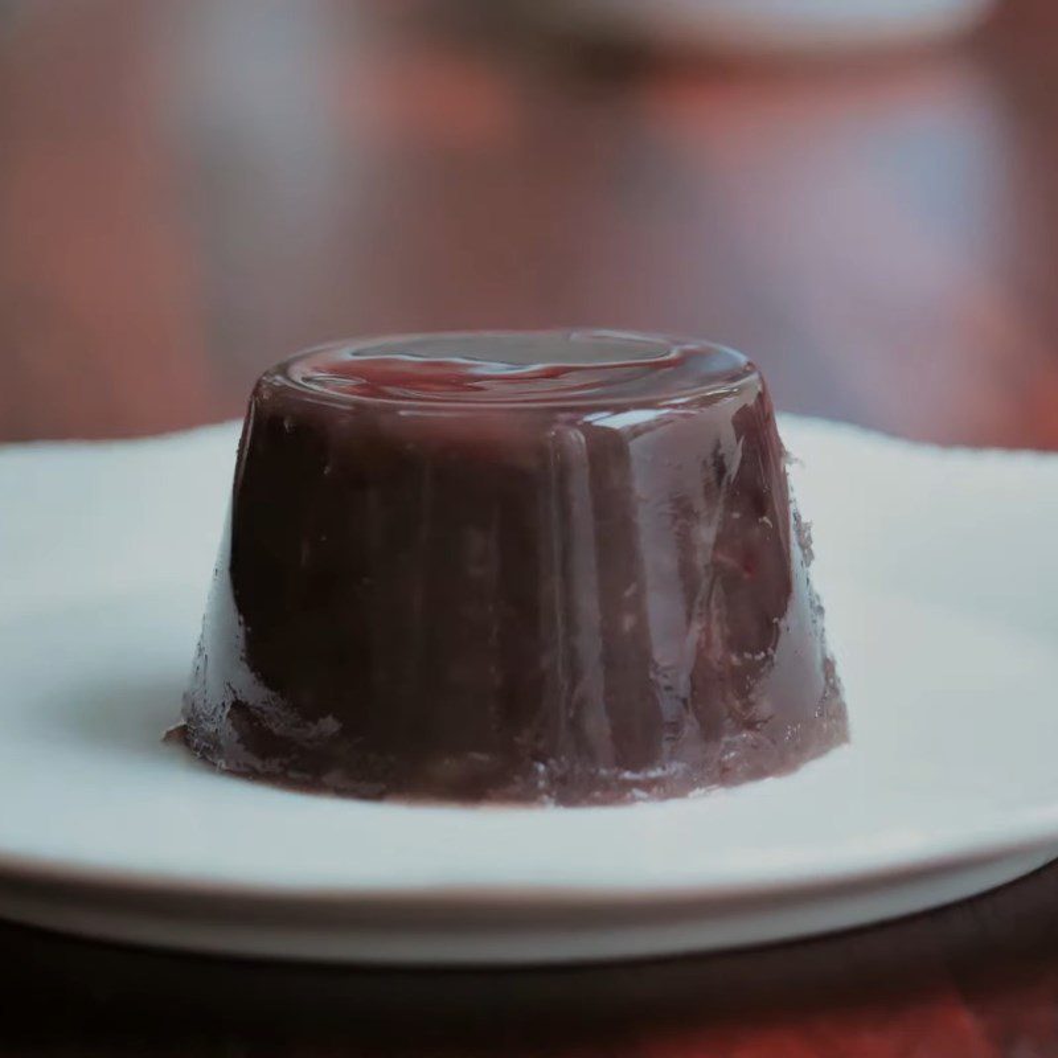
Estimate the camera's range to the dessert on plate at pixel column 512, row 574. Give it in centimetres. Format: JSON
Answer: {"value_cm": 32}
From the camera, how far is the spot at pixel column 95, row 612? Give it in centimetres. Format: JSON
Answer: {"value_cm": 38}
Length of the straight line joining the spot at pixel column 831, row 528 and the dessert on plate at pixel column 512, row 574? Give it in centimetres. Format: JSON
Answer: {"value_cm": 11}
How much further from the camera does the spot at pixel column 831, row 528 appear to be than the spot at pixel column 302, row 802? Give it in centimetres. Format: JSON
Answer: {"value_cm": 10}
